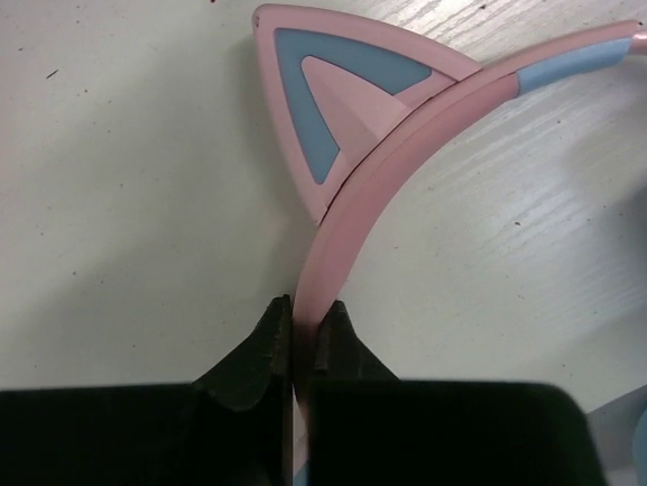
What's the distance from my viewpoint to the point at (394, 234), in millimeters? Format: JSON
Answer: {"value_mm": 139}
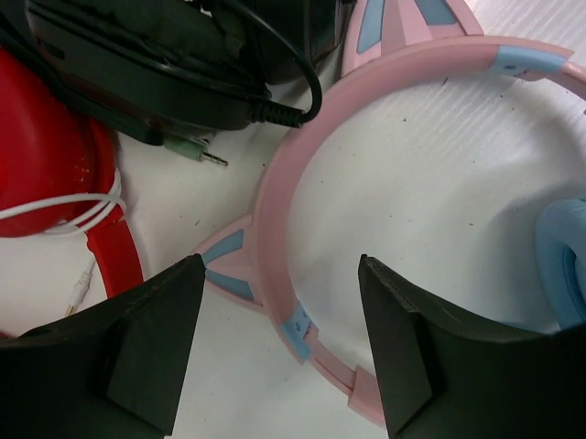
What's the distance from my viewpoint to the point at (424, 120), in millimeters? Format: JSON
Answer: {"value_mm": 170}
